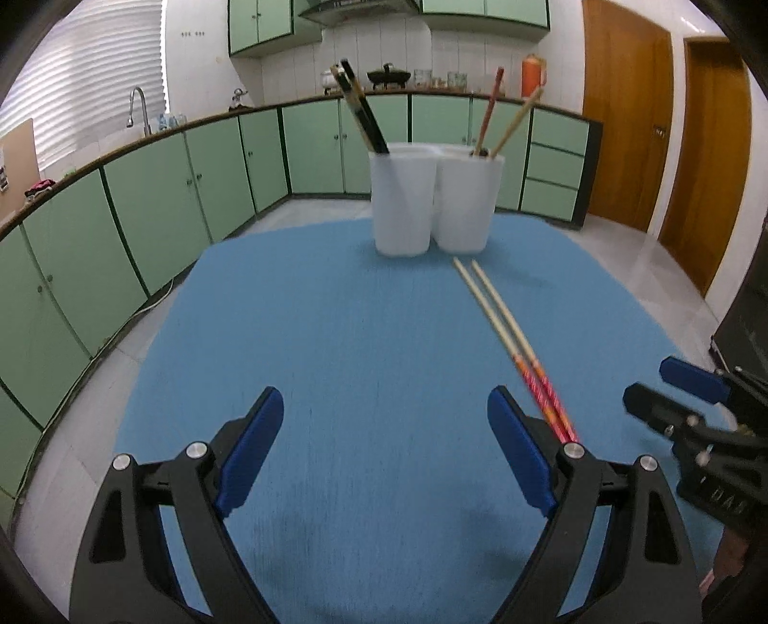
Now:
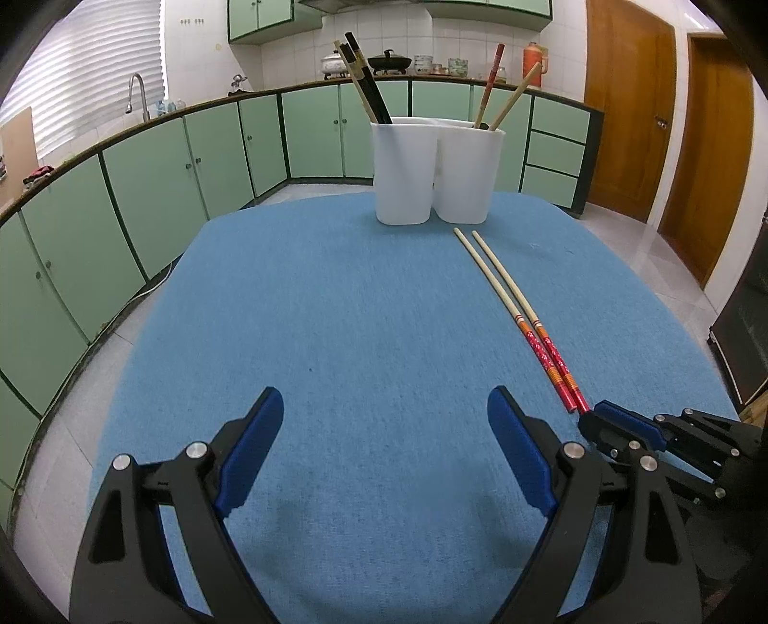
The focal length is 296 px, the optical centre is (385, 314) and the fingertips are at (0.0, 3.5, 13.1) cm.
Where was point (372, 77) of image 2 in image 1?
[369, 102]
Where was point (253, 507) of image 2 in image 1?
[257, 517]
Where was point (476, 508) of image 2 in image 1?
[474, 519]
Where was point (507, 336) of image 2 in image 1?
[504, 371]
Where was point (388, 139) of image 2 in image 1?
[385, 171]
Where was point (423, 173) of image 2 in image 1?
[421, 204]
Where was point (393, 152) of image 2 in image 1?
[391, 183]
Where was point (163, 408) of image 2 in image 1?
[165, 419]
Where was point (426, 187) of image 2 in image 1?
[424, 218]
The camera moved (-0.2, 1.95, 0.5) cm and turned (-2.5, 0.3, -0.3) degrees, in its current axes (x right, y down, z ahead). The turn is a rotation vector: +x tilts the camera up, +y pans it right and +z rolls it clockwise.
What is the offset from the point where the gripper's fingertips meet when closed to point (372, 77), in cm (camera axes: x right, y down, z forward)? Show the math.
Same point in image 1: (369, 102)
Lens distortion: too large to triangulate
Estimated depth ≈ 20.8 cm
Right of the camera ≈ -1.2 cm
Down from the camera ≈ -22.1 cm
Offset = (right, down, depth) − fingertips = (-1.2, -22.1, 20.8) − (0.0, 3.5, 13.1) = (-1.2, -25.6, 7.7) cm
If I closed now, would that point be between the fingertips? no
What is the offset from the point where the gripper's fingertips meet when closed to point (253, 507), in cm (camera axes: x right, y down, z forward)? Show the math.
Same point in image 1: (257, 517)
Lens distortion: too large to triangulate
Estimated depth ≈ 12.2 cm
Right of the camera ≈ -7.1 cm
Down from the camera ≈ 10.4 cm
Offset = (right, down, depth) − fingertips = (-7.1, 10.4, 12.2) − (0.0, 3.5, 13.1) = (-7.1, 6.9, -0.9) cm
If I closed now, would that point be between the fingertips? no
